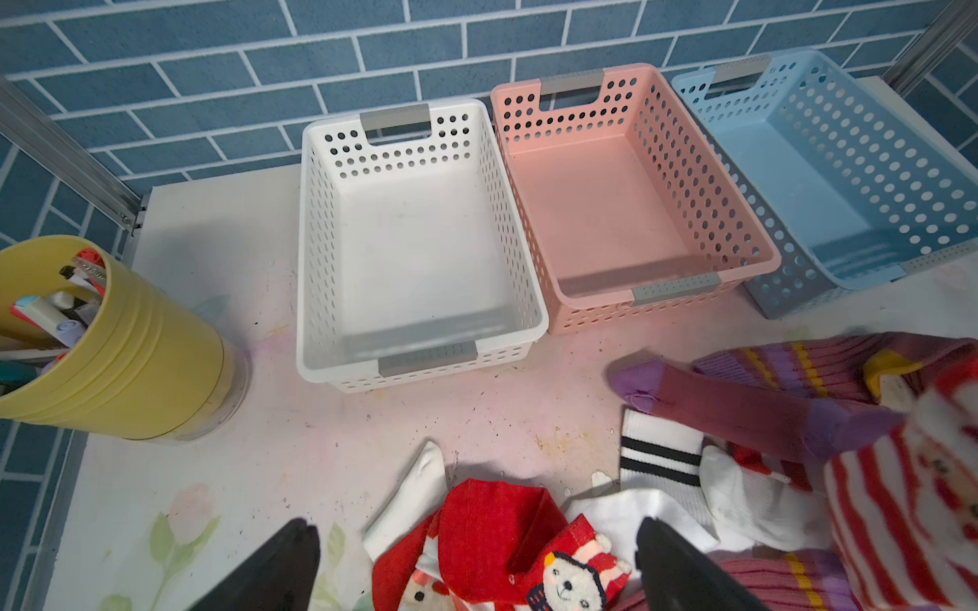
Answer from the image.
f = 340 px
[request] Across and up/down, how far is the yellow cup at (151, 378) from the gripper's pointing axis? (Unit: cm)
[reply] left by 24.2 centimetres, down by 5.8 centimetres
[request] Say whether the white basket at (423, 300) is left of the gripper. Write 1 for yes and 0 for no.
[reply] 1
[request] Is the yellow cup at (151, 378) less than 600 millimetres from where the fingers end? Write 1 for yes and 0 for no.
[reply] 1
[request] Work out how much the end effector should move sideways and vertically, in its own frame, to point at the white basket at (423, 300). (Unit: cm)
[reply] left by 6.2 centimetres, down by 6.1 centimetres
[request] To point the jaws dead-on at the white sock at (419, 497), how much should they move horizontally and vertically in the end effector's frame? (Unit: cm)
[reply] left by 5.1 centimetres, down by 17.2 centimetres
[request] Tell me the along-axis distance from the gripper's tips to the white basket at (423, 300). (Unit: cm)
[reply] roughly 29.5 centimetres
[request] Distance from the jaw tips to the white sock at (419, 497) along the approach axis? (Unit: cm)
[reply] roughly 14.2 centimetres
